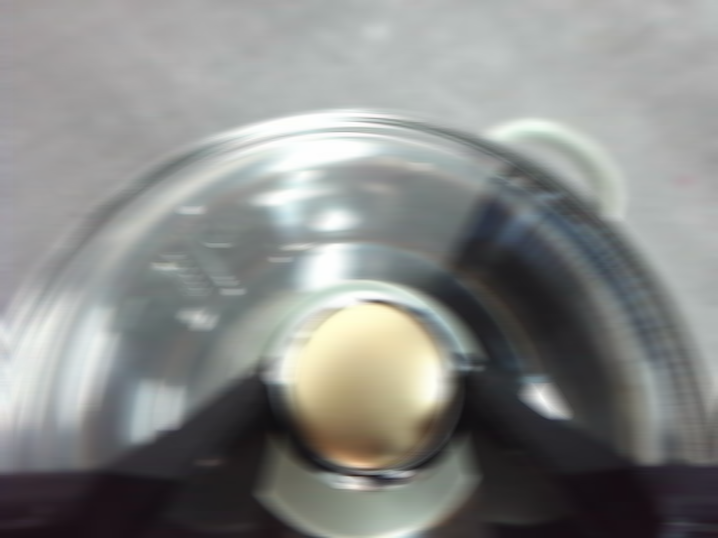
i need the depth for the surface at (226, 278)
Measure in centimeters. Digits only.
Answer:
21.0
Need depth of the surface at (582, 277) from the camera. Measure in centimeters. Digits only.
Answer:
18.8
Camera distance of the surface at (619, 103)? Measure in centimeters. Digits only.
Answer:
41.3
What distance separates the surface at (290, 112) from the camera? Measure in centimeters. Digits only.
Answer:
39.0
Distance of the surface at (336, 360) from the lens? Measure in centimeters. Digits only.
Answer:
10.9
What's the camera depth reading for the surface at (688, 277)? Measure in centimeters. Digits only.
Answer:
35.8
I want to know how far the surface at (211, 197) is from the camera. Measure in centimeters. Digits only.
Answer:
19.3
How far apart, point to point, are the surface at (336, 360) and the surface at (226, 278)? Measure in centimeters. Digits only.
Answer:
11.5
